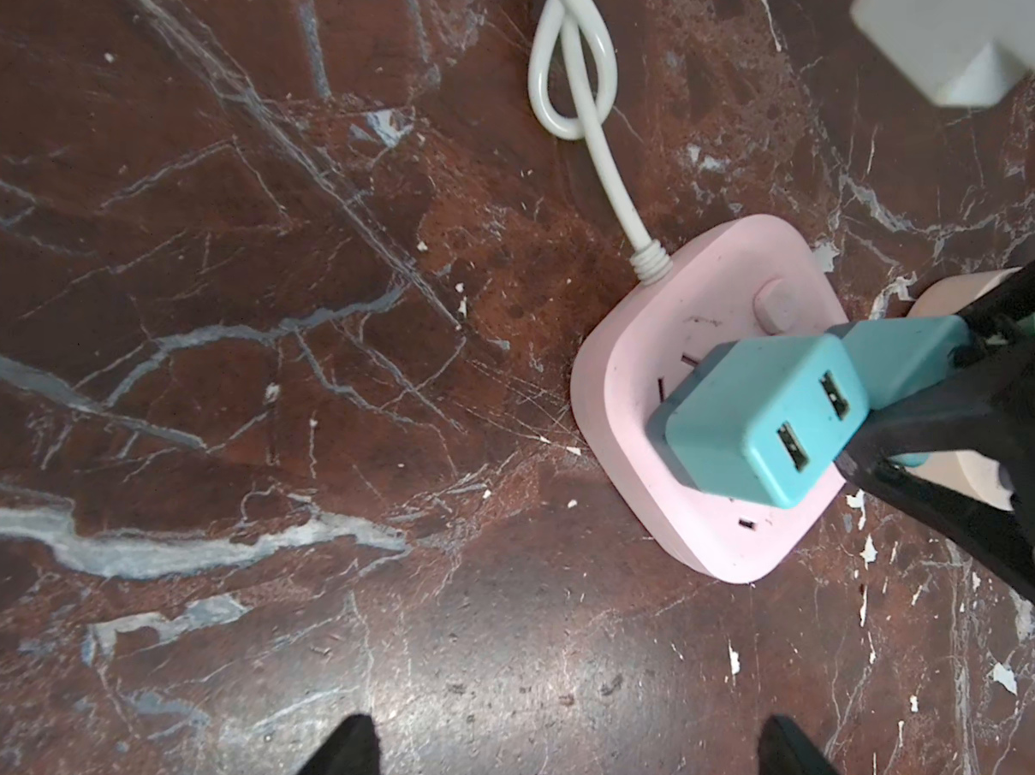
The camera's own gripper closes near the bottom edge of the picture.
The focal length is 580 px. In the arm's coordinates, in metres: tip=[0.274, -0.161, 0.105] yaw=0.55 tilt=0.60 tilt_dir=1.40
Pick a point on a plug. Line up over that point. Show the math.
Plug: at (757, 422)
Where the gripper would land: (438, 587)
Gap right in the picture ≈ 0.064 m
Gap up in the picture ≈ 0.050 m
Picture right, in the arm's axes = (cos(yaw), sin(yaw)) = (cos(0.55), sin(0.55)) = (0.853, 0.523)
Picture up, in the arm's axes = (-sin(yaw), cos(yaw)) = (-0.523, 0.853)
Move = gap right · picture right + gap up · picture up = 0.064 · (0.853, 0.523) + 0.050 · (-0.523, 0.853) = (0.028, 0.076) m
Target = tip + move = (0.274, -0.161) + (0.028, 0.076) = (0.302, -0.085) m
Length of the move = √(0.028² + 0.076²) = 0.081 m
Lined up already (within 0.02 m)? 0.081 ≥ 0.02, so no
